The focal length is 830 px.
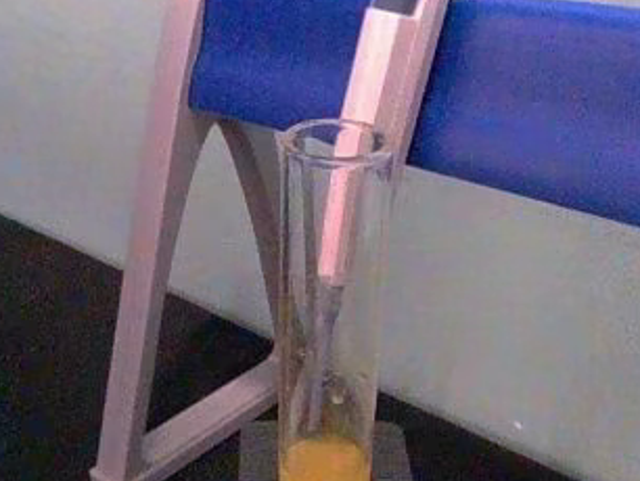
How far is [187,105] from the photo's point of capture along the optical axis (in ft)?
1.223

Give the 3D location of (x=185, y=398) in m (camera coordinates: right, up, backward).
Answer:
(-0.083, -0.096, -0.510)

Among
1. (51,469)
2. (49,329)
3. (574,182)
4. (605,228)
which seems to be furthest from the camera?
(49,329)

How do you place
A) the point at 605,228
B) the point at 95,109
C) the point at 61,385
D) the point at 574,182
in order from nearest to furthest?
the point at 574,182 < the point at 605,228 < the point at 61,385 < the point at 95,109

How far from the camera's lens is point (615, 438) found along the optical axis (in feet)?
1.447

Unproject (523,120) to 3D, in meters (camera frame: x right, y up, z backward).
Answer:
(0.070, 0.042, -0.284)

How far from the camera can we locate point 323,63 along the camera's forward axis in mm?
331

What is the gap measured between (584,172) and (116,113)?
0.421 metres

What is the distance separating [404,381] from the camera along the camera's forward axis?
0.514 meters

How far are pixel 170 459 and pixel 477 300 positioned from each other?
0.616ft

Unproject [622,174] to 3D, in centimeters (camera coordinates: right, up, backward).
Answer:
(9.6, 2.1, -26.6)

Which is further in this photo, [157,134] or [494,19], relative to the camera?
[157,134]

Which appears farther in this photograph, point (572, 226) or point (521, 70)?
point (572, 226)

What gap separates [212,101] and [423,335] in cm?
20.6

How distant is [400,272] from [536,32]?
23.0 cm

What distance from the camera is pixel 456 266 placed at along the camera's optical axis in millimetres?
465

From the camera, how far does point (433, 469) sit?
46.0cm

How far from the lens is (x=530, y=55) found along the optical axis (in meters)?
0.281

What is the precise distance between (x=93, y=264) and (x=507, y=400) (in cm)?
35.3

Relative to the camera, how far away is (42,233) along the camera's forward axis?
28.14 inches

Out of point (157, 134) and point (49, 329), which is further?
point (49, 329)

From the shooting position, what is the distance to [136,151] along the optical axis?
0.610 m
